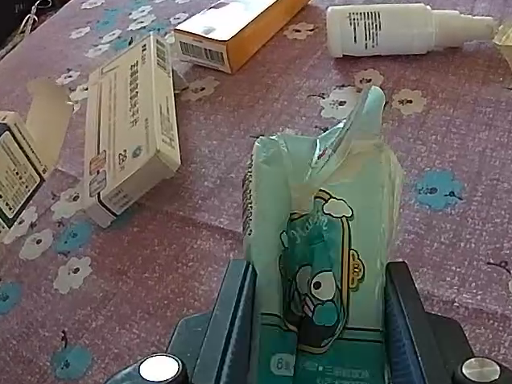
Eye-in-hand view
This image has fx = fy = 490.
Measured against the white pill box located at (134, 130), the white spray bottle falls to the right in the image.
toward the white pill box located at (134, 130), the camera-relative depth direction for the mint tissue packet: farther
Carrying the orange box located at (242, 21) to the mint tissue packet means a horizontal move to the right in the frame.
The depth of the mint tissue packet relative to the white spray bottle, from the camera's perspective: closer.
Relative to the orange box located at (242, 21), the mint tissue packet in camera depth is closer.
Along the image's vertical axis, the orange box located at (242, 21) is displaced from the mint tissue packet in this direction: up.
The vertical direction in the picture that takes the white spray bottle to the white pill box located at (134, 130) is down.
